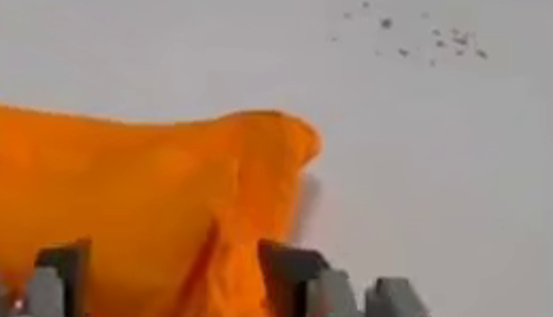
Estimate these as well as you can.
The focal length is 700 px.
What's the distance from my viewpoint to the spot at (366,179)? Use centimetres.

38.1

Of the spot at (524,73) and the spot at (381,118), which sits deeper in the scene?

spot at (524,73)

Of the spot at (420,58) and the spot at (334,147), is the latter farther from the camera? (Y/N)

N

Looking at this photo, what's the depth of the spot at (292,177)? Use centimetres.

32.8

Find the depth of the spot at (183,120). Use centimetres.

38.4

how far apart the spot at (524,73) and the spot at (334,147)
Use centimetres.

19.5

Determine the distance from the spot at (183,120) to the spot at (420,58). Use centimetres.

20.0

